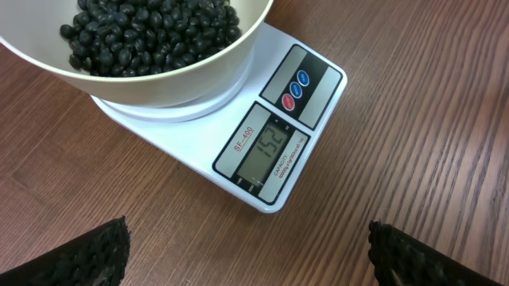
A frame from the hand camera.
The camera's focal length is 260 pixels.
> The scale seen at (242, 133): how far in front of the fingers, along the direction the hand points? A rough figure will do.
Projected onto the approach axis, the distance from the fingertips to the scale seen at (242, 133) comes to 0.12 meters.
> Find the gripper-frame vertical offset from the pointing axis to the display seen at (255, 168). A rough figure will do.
The gripper's vertical error to the display seen at (255, 168), expressed in its own frame, is 0.03 meters down.
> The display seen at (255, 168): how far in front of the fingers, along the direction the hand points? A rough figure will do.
Projected onto the approach axis, the distance from the fingertips to the display seen at (255, 168) comes to 0.10 meters.
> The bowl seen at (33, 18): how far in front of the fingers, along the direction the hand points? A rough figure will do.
Projected onto the approach axis, the distance from the fingertips to the bowl seen at (33, 18) comes to 0.11 meters.
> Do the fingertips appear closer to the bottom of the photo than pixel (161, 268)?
No.
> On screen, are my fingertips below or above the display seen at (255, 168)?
In the picture, the fingertips are below the display seen at (255, 168).
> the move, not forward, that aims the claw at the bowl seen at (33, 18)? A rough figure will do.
Aligning the claw with the bowl seen at (33, 18) in the gripper frame takes 0.14 meters left and 0.07 meters up.
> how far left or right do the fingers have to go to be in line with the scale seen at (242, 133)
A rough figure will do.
The horizontal offset in the image from the tool tip to the scale seen at (242, 133) is 0.01 meters left.
